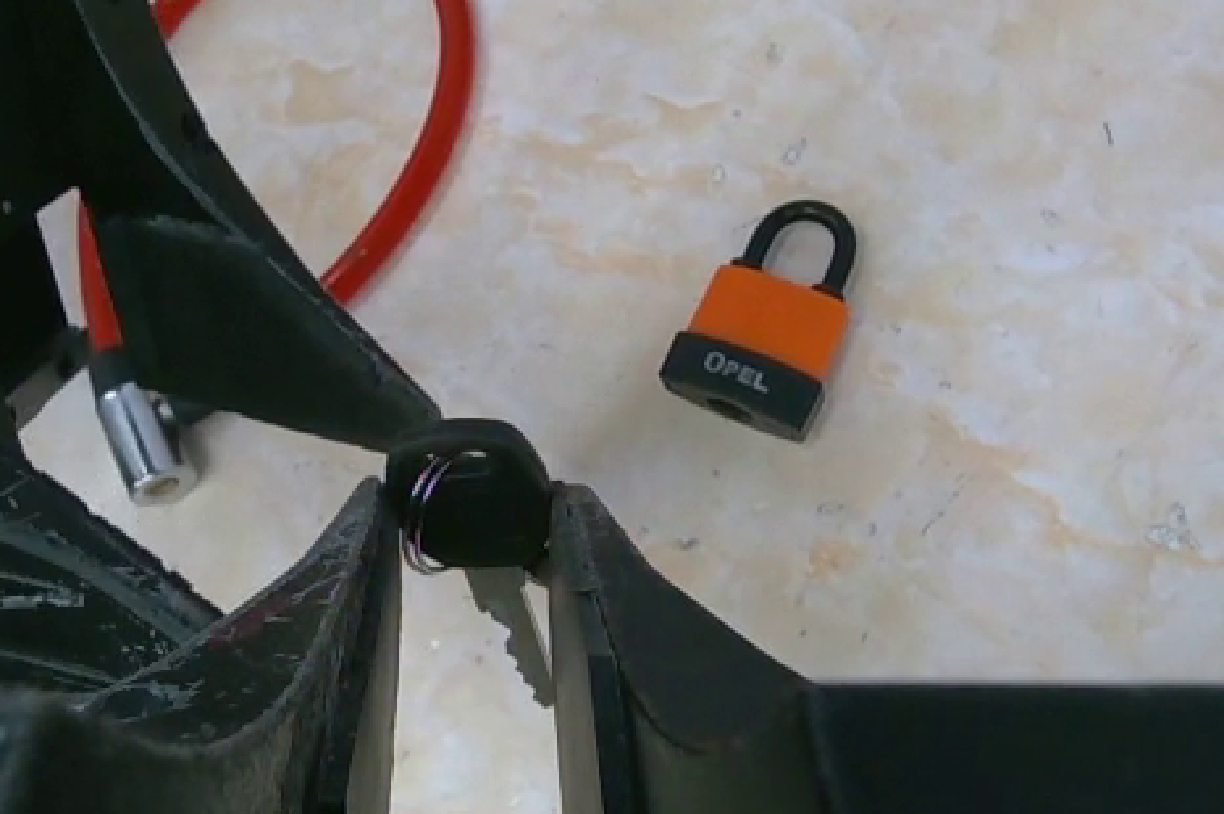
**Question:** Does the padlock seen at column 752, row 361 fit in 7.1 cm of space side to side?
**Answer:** Yes

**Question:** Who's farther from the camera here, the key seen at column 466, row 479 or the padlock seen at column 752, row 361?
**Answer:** The padlock

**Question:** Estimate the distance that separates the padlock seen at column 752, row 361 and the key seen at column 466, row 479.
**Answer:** Approx. 17.8 cm

